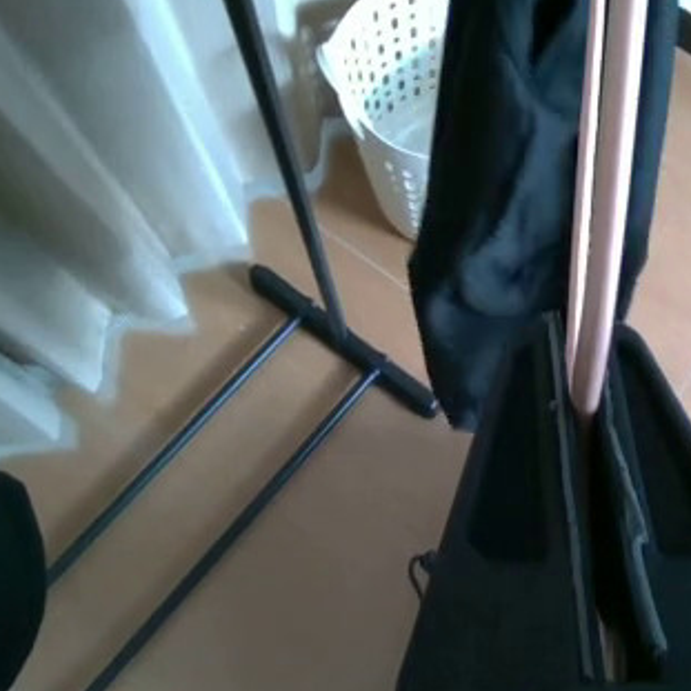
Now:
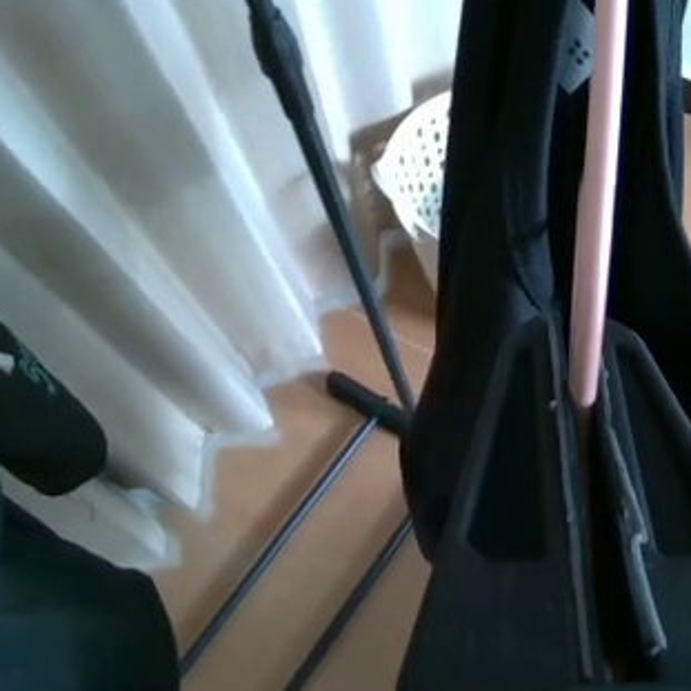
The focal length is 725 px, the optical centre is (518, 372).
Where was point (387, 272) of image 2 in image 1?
[326, 162]
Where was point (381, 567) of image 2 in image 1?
[290, 473]
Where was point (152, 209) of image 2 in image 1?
[58, 63]
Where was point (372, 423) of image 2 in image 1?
[294, 323]
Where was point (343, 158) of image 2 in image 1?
[286, 33]
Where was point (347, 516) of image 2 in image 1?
[259, 418]
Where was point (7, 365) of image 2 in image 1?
out of view
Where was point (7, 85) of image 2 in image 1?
out of view
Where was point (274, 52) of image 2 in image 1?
out of view
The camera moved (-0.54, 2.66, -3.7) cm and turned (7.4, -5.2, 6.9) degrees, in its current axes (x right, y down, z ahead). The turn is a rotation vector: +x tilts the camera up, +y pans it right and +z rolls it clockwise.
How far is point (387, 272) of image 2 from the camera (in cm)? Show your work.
Match in image 1: (326, 162)
Lens distortion: small
With the camera's turn undone = (326, 162) rotated by (-7.4, 5.2, -6.9) degrees = (382, 283)
Parallax in y = 283 − 272 = 11 px
Pixels from centre = 283 − 372 = -89 px
Depth = (focal length × move down − pixels from centre × move ahead) ÷ parallax = (725 × 2.66 − (-89) × (-3.7)) ÷ 11 = (1928.5 − 329.3) ÷ 11 = 1599.2 ÷ 11 = 145.4 cm
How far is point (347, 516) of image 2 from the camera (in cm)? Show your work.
Match in image 1: (259, 418)
Lens distortion: small
With the camera's turn undone = (259, 418) rotated by (-7.4, 5.2, -6.9) degrees = (340, 537)
Parallax in y = 537 − 516 = 21 px
Pixels from centre = 537 − 372 = 165 px
Depth = (focal length × move down − pixels from centre × move ahead) ÷ parallax = (725 × 2.66 − 165 × (-3.7)) ÷ 21 = (1928.5 − (-610.5)) ÷ 21 = 2539 ÷ 21 = 120.9 cm
